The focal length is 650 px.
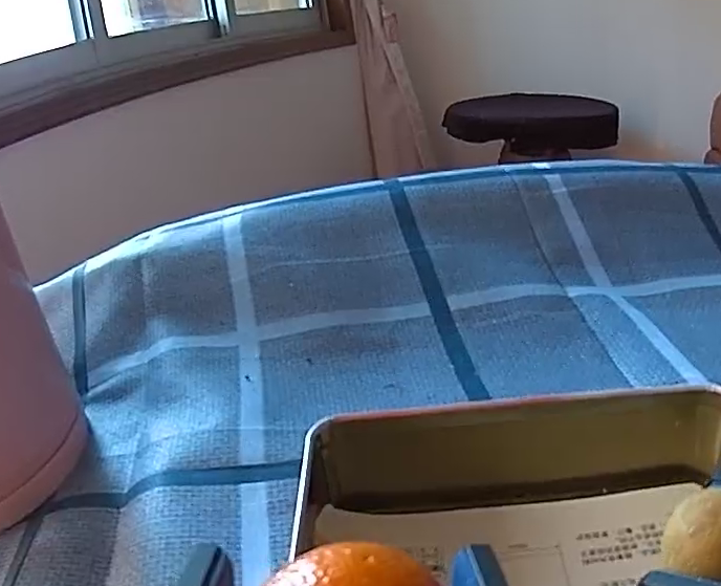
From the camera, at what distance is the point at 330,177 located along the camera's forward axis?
85.96 inches

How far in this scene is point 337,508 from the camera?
0.220 m

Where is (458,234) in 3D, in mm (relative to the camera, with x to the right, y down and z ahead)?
(58, -36, 378)

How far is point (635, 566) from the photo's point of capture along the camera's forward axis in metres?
0.185

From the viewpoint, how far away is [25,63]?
1.076 m

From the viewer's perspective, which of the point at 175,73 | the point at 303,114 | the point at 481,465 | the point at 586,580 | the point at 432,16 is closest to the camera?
the point at 586,580

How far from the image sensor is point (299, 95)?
1.970 metres

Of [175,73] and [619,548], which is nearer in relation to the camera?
[619,548]

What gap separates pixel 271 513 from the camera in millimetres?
227

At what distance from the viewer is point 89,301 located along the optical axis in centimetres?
36.4

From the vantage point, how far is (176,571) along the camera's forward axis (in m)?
0.204

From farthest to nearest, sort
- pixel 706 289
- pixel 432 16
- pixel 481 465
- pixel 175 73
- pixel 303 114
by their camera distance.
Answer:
pixel 432 16
pixel 303 114
pixel 175 73
pixel 706 289
pixel 481 465

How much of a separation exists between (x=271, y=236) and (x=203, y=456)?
0.506 feet

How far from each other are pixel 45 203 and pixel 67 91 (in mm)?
232

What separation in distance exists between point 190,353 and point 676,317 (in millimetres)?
267

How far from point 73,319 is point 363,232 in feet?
0.597

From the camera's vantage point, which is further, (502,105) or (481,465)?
(502,105)

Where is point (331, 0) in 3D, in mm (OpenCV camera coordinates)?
(-96, -1074, 2169)

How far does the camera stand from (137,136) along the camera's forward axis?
4.339 ft

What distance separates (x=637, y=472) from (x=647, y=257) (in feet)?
0.634

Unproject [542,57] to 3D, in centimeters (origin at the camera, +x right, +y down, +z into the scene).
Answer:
(70.0, -93.7, 231.7)

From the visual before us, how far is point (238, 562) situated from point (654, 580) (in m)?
0.142

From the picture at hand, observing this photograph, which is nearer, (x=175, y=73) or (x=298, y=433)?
(x=298, y=433)
